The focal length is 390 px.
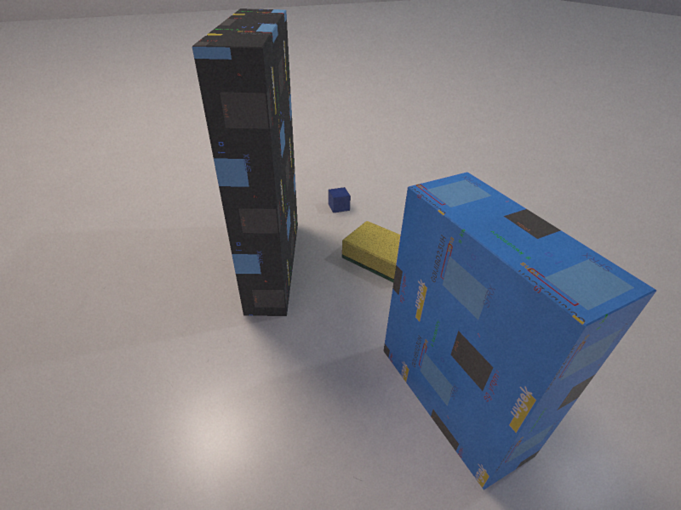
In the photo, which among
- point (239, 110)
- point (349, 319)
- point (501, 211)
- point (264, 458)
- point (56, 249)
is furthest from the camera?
point (56, 249)

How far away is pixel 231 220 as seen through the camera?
395mm

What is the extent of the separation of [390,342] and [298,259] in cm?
20.6

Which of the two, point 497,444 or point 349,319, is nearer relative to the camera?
point 497,444

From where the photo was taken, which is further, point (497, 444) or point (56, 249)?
point (56, 249)

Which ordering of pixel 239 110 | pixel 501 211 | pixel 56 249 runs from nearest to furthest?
1. pixel 501 211
2. pixel 239 110
3. pixel 56 249

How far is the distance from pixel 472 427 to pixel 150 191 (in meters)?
0.65

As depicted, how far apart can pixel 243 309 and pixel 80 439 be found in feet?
0.64

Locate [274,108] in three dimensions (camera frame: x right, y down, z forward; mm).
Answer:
(-61, -135, 362)

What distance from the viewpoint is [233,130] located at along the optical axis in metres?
0.34

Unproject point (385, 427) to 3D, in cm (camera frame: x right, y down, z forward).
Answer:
(4.3, 16.6, 37.8)

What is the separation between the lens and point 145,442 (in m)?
0.36

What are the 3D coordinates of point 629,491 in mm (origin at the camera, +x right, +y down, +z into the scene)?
(248, 204, 339)

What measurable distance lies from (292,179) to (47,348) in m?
0.35

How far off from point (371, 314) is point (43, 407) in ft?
1.16

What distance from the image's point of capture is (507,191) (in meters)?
0.74

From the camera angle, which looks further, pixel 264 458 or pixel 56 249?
pixel 56 249

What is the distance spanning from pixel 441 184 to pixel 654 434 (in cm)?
32.4

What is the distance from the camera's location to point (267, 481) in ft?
1.11

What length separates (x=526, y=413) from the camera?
262 mm

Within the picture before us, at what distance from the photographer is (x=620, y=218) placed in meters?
0.68

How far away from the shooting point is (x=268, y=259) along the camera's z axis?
1.403ft

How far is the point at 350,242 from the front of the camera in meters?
0.55
